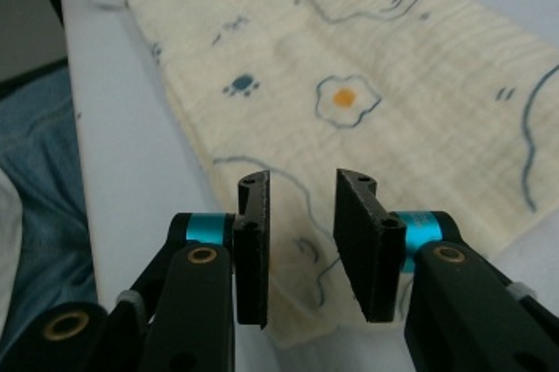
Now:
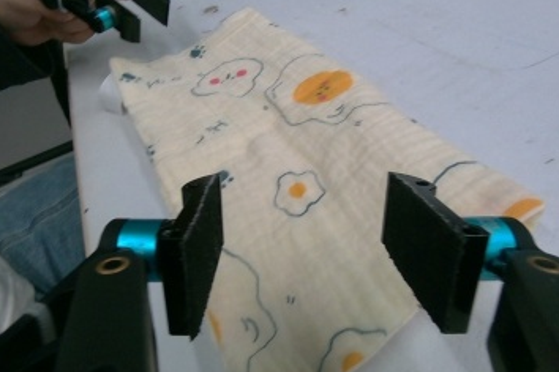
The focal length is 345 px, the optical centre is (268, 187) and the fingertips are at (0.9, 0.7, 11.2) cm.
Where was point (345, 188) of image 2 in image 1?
[410, 94]
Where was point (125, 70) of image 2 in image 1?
out of view
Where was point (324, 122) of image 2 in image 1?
[375, 17]
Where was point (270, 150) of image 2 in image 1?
[305, 52]
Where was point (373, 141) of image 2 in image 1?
[448, 36]
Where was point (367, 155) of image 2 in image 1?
[439, 54]
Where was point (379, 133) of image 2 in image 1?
[456, 26]
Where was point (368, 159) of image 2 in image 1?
[442, 60]
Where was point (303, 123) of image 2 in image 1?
[347, 20]
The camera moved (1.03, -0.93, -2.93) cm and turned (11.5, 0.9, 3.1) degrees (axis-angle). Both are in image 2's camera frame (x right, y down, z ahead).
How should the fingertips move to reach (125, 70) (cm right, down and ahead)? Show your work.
In image 1: out of view, so can't triangulate
Estimated depth ≈ 27.7 cm
Right of the camera = (x − centre x) × depth ÷ focal length = (125 − 268) × 27.7 ÷ 345 = -11.5 cm
Down from the camera = (y − centre y) × depth ÷ focal length = (70 − 187) × 27.7 ÷ 345 = -9.4 cm
From the fingertips = (right, down, depth) − fingertips = (-11.5, -9.4, 27.7) − (0.9, 0.7, 11.2) = (-12.4, -10.1, 16.5) cm
Between the fingers? no
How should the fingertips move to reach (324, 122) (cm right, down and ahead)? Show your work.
In image 1: (375, 17)
Lens distortion: small
Corrected for the turn = (375, 17) rotated by (-11.5, -0.9, -3.1) degrees = (355, 92)
Disparity in x = 355 − 324 = 31 px
Pixels from centre = 355 − 268 = 87 px
Depth = (focal length × move right − pixels from centre × move ahead) ÷ disparity = (345 × 1.03 − 87 × (-2.93)) ÷ 31 = (355.35 − (-254.91)) ÷ 31 = 610.26 ÷ 31 = 19.7 cm
Right of the camera = (x − centre x) × depth ÷ focal length = (324 − 268) × 19.7 ÷ 345 = 3.2 cm
Down from the camera = (y − centre y) × depth ÷ focal length = (122 − 187) × 19.7 ÷ 345 = -3.7 cm
From the fingertips = (right, down, depth) − fingertips = (3.2, -3.7, 19.7) − (0.9, 0.7, 11.2) = (2.3, -4.4, 8.5) cm
Between the fingers? no
